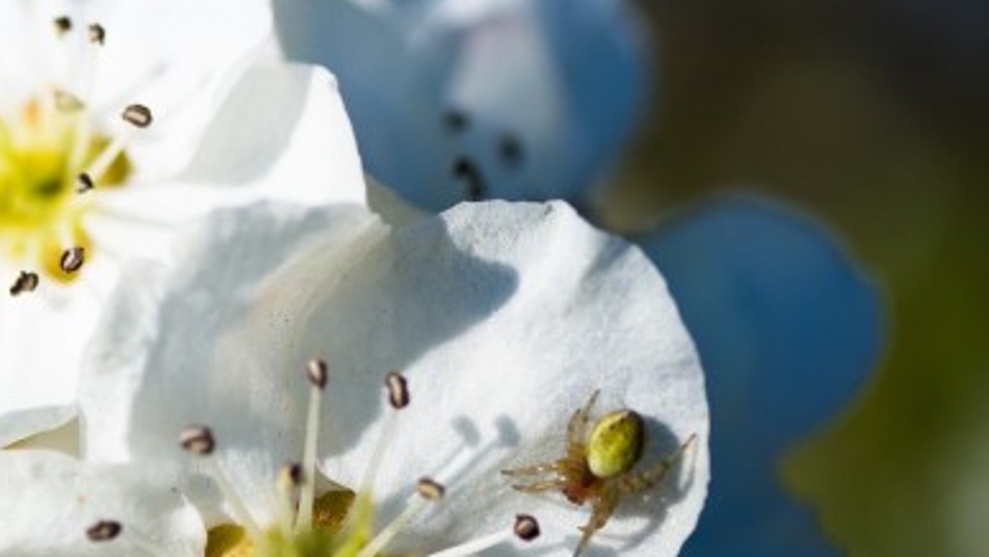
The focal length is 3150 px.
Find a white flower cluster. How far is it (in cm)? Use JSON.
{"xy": [231, 425], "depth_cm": 10.2}
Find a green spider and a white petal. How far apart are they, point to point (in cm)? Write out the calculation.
Green spider: pixel (596, 466), depth ≈ 9.9 cm
White petal: pixel (458, 361), depth ≈ 10.2 cm
Difference in the image plane ≈ 0.5 cm
Depth difference = 10.2 − 9.9 = 0.3 cm
Distance = √(difference in the image plane² + depth difference²) = √(0.5² + 0.3²) = 0.6 cm
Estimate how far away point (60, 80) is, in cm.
11.6
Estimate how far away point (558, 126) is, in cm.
12.2
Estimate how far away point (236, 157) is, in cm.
10.5
